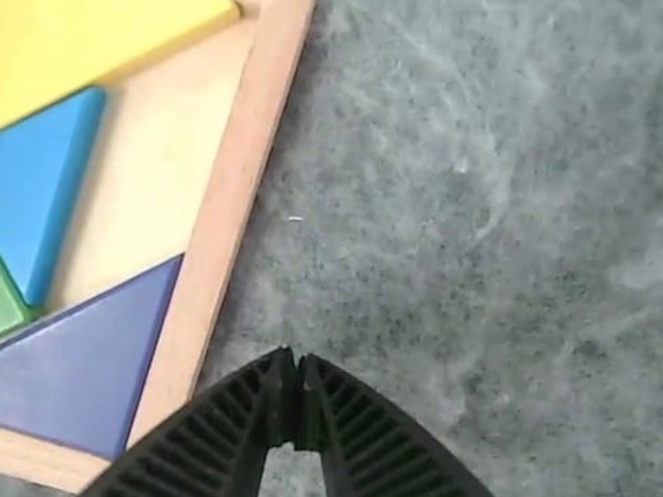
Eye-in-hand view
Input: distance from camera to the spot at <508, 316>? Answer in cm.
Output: 14.6 centimetres
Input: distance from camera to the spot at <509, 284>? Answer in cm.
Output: 14.5 centimetres
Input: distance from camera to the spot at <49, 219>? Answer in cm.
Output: 13.3 centimetres
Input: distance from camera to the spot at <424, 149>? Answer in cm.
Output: 14.2 centimetres
